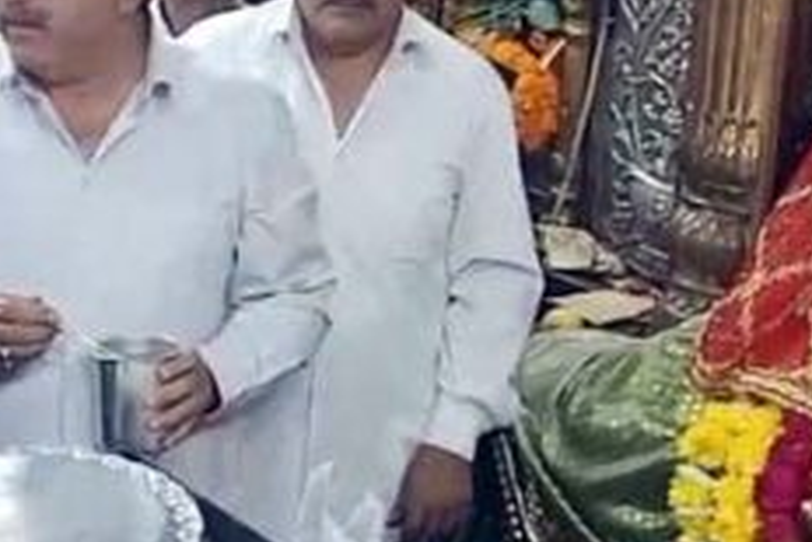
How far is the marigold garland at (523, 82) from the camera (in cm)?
187.7
